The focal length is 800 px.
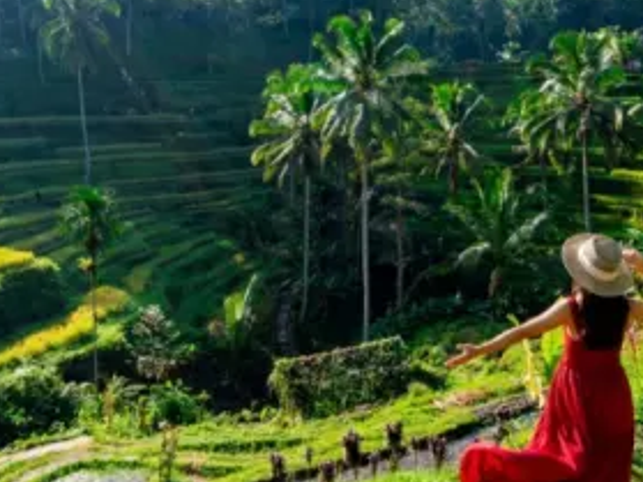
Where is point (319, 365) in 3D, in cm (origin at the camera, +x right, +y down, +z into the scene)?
(1, 255, 1683)

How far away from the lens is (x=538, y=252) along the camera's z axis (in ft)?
86.3

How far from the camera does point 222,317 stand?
1035 inches

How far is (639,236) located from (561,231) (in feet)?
12.5

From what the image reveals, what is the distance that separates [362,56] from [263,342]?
9.92 metres

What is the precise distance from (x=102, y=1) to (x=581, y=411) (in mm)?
36320

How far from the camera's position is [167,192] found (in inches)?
1418

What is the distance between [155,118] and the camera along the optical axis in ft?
144

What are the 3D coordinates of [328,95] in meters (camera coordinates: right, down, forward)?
(0.27, -4.53, 24.90)

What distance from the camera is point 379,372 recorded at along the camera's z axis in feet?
55.7

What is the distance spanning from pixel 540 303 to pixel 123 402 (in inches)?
540

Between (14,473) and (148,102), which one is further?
(148,102)

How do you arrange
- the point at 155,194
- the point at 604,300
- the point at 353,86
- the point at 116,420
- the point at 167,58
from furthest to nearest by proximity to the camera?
the point at 167,58
the point at 155,194
the point at 353,86
the point at 116,420
the point at 604,300

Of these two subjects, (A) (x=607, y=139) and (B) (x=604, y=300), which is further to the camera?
(A) (x=607, y=139)

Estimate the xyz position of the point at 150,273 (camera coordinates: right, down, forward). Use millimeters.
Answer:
(-5632, 1046, 27970)

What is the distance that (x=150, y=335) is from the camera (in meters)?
22.8

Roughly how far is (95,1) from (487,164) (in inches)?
754

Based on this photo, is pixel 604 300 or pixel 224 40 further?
pixel 224 40

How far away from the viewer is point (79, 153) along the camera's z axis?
1526 inches

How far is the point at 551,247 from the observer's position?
28.7m

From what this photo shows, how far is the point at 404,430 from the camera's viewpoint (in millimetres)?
12645

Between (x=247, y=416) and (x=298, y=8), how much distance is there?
53328mm

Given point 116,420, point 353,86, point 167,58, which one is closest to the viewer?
point 116,420
